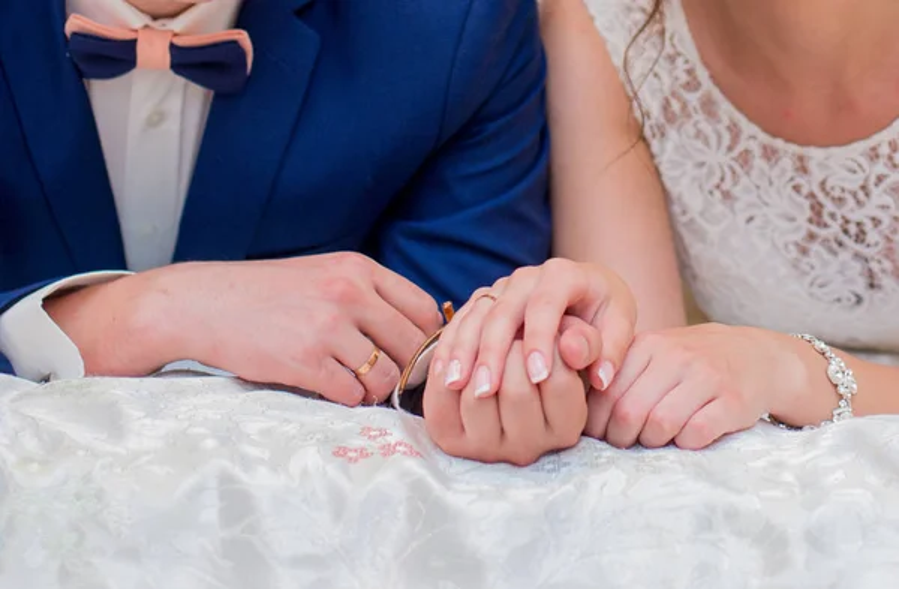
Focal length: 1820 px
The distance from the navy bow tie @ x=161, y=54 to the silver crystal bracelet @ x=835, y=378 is 43.5 cm.
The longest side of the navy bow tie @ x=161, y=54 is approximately 10.8 cm.
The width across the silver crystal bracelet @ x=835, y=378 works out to 5.5 cm.
